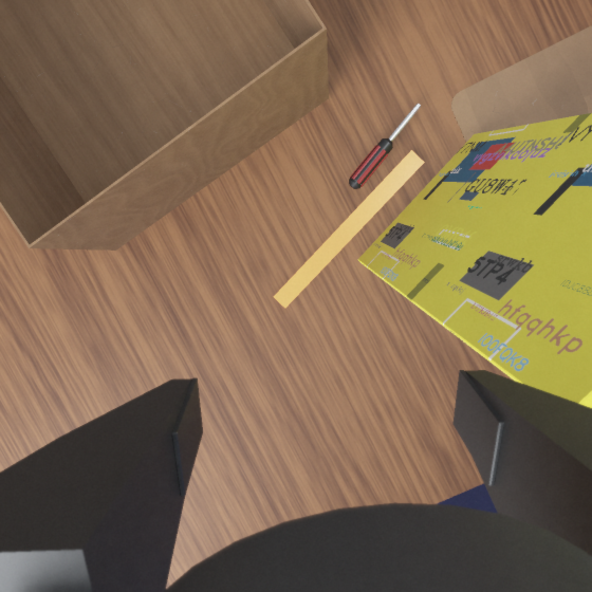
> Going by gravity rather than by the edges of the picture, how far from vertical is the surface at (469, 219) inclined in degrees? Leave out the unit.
15
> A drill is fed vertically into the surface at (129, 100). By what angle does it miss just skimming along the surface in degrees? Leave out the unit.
90
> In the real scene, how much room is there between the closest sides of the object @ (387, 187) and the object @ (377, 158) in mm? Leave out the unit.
10
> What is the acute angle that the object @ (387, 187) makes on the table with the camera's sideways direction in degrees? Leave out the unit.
47
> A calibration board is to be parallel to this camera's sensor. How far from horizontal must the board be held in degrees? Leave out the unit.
7
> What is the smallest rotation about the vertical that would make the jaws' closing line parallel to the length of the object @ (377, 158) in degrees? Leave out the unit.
49
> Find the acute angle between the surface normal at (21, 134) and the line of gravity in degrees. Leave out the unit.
90
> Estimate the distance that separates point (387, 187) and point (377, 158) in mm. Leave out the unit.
26
